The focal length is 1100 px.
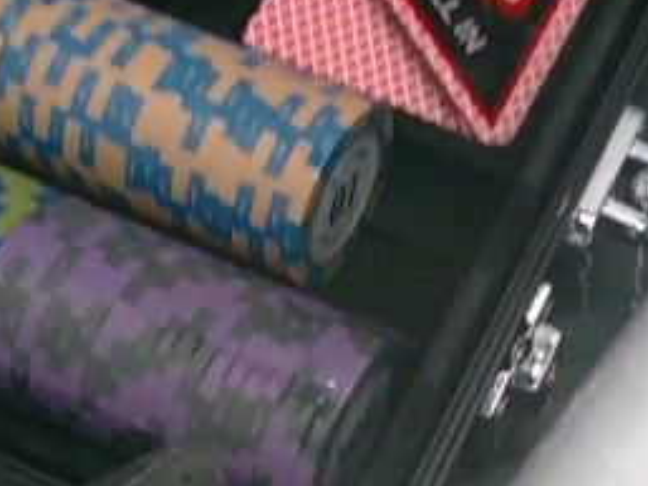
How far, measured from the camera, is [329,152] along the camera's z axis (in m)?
0.206

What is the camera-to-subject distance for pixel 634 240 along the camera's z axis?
210mm

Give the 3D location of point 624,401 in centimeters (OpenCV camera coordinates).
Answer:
(4.9, 2.6, 17.2)

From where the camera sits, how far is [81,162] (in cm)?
22.5

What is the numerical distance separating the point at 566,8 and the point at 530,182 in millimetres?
61

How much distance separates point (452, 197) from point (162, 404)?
75mm

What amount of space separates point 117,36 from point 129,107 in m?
0.016

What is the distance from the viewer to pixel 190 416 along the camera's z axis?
0.189 meters

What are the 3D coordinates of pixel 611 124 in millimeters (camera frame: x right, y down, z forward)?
(57, -24, 213)

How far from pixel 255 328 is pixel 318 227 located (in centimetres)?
3.1

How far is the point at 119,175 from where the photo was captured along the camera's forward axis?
0.730 feet

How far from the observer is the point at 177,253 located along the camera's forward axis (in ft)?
0.675

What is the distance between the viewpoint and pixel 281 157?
208mm

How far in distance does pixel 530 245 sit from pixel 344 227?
4.2cm

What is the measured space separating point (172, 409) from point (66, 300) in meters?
0.027

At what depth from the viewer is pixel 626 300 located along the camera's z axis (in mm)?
235

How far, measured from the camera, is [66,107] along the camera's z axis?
223 mm

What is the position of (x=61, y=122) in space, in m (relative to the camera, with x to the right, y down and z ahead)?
(-0.048, -0.022, 0.224)
